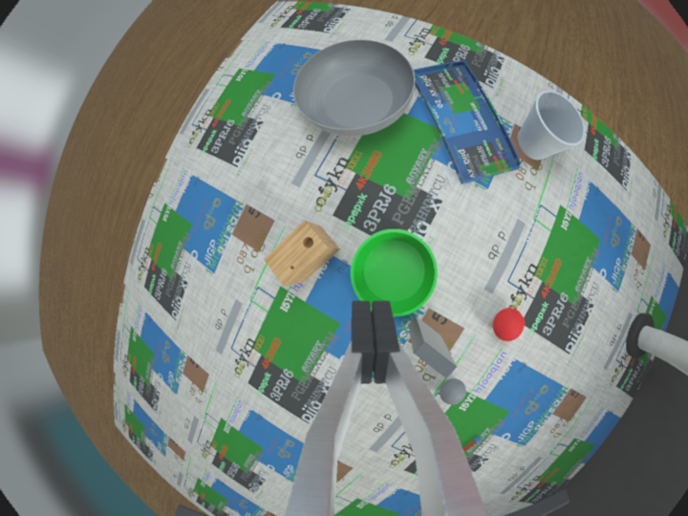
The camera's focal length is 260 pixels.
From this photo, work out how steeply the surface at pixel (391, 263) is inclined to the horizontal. 0°
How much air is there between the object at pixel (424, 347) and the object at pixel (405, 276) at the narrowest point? 1.8 cm
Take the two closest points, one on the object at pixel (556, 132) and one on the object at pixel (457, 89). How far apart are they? 1.8 cm
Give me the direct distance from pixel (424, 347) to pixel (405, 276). 12.6 cm
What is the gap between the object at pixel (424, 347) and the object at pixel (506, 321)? 7.4 cm
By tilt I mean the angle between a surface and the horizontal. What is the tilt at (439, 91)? 0°
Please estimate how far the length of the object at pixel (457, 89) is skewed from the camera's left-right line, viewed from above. 73°
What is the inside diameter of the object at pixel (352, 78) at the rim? 17.4 cm
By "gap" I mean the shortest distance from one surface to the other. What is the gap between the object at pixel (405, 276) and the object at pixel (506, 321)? 10.6 cm
